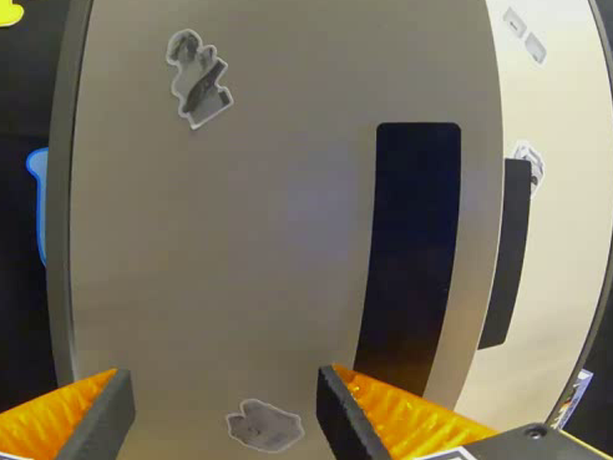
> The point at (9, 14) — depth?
55.5 centimeters.
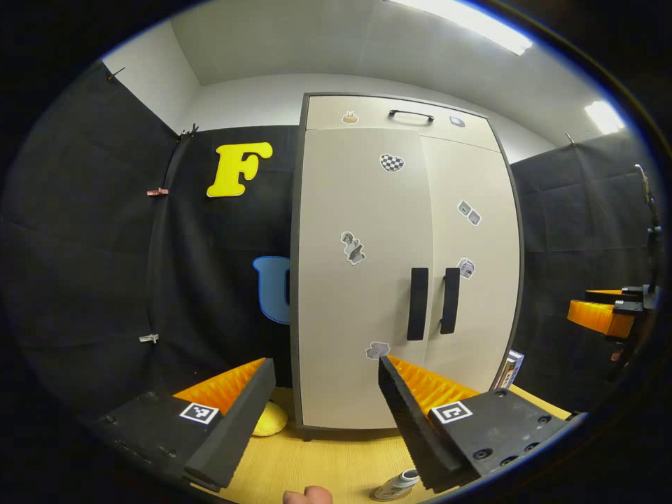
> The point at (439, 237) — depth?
44.0 centimeters.
